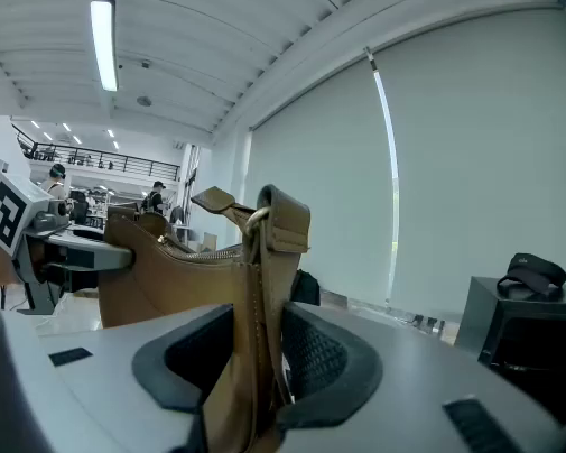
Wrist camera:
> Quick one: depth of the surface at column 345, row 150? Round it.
approx. 116 cm
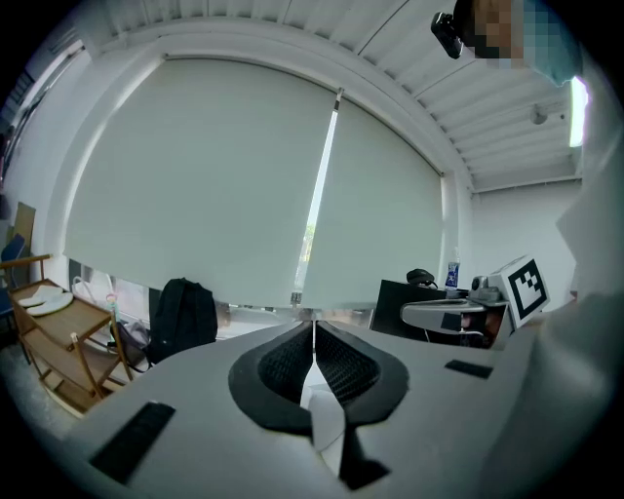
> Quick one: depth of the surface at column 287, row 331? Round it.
approx. 9 cm
